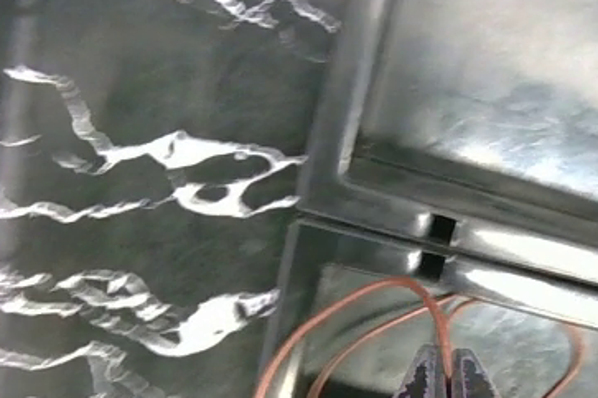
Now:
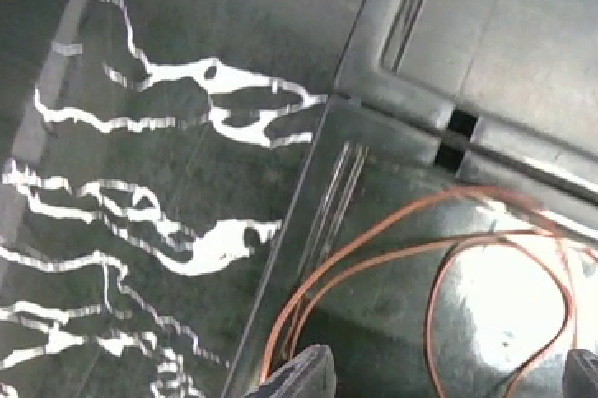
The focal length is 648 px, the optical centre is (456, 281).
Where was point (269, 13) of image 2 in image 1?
[224, 75]
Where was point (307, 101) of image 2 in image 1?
[277, 165]
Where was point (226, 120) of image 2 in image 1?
[196, 195]
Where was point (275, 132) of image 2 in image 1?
[248, 201]
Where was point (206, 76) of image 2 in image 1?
[168, 151]
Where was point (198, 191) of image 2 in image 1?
[176, 272]
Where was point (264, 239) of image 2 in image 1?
[251, 312]
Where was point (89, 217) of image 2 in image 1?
[65, 311]
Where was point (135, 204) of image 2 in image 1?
[113, 292]
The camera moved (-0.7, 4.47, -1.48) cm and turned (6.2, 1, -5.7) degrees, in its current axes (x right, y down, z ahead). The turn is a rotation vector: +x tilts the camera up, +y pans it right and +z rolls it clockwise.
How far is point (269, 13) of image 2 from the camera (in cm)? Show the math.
Match in image 1: (224, 75)
Lens distortion: small
Without the rotation = (224, 75) rotated by (-6.2, -1, 5.7) degrees = (236, 127)
Shift in y = 127 - 13 = 114 px
Pixels from centre = 127 - 281 = -154 px
Depth = (focal length * move down - pixels from centre * move ahead) / shift = (648 * 4.47 - (-154) * (-1.48)) / 114 = (2896.56 - 227.92) / 114 = 2668.64 / 114 = 23.4 cm
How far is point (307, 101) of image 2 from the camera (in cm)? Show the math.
Match in image 1: (277, 165)
Lens distortion: small
Without the rotation = (277, 165) rotated by (-6.2, -1, 5.7) degrees = (276, 218)
Shift in y = 218 - 101 = 117 px
Pixels from centre = 218 - 281 = -63 px
Depth = (focal length * move down - pixels from centre * move ahead) / shift = (648 * 4.47 - (-63) * (-1.48)) / 117 = (2896.56 - 93.24) / 117 = 2803.32 / 117 = 24.0 cm
